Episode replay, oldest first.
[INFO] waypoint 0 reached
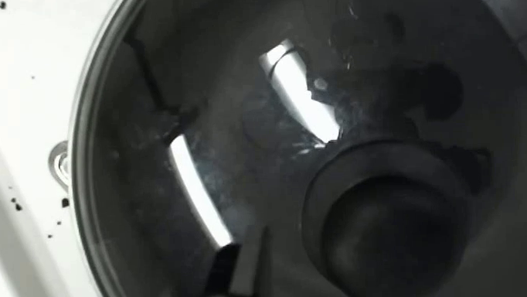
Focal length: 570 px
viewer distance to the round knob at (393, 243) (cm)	16.4
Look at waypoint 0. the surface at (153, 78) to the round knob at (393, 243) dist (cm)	17.1
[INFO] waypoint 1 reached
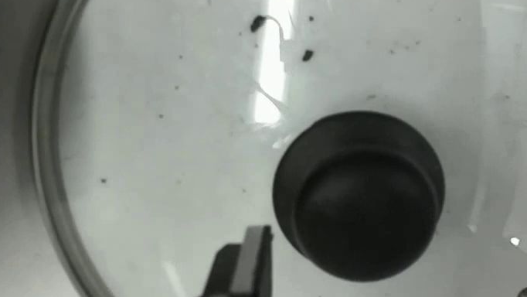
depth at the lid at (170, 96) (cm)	22.9
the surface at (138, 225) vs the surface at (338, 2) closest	surface at (338, 2)
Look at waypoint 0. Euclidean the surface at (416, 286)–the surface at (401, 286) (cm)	0.4
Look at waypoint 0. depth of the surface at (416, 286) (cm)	16.6
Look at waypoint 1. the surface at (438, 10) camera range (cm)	21.0
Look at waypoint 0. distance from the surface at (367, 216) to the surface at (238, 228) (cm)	15.9
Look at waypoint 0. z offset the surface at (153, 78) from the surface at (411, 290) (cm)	12.7
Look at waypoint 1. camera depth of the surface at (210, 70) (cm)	22.5
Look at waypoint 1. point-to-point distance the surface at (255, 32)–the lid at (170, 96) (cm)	4.2
